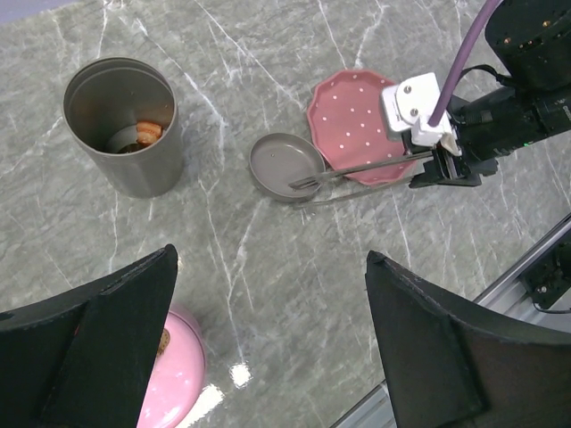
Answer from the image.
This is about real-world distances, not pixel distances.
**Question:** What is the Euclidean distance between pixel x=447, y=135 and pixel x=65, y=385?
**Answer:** ~29.5cm

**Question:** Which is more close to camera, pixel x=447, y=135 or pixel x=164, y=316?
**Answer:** Pixel x=164, y=316

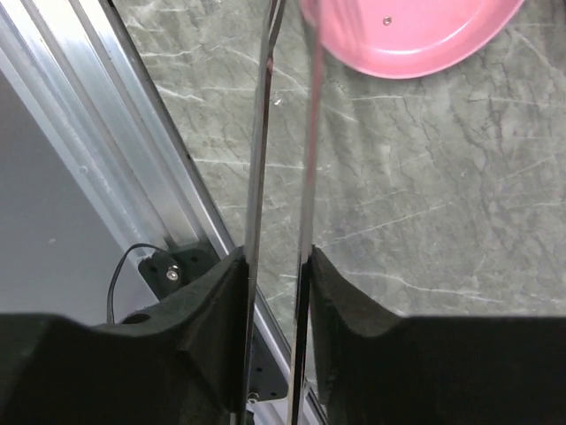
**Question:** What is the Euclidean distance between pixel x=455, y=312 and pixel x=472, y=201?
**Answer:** ~10.9cm

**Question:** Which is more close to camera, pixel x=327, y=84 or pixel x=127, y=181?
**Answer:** Pixel x=327, y=84

